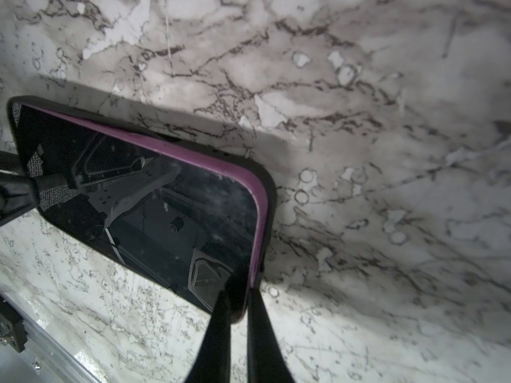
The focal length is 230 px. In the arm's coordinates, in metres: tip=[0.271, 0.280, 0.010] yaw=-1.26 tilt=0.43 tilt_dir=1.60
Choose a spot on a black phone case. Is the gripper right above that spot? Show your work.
Black phone case: at (270, 195)
Going straight down, the gripper lands at: (249, 277)
Offset right in the picture ~ 0.010 m
Offset up in the picture ~ 0.044 m
Picture right, in the arm's axes = (cos(yaw), sin(yaw)) = (cos(-1.26), sin(-1.26)) = (0.306, -0.952)
Picture up, in the arm's axes = (-sin(yaw), cos(yaw)) = (0.952, 0.306)
Move = offset right * picture right + offset up * picture up = 0.010 * (0.306, -0.952) + 0.044 * (0.952, 0.306) = (0.045, 0.004) m
Goal = tip + move = (0.271, 0.280) + (0.045, 0.004) = (0.316, 0.284) m
Length of the move = sqrt(0.045**2 + 0.004**2) = 0.045 m
Lined up (within 0.02 m)? 0.045 >= 0.02, so no
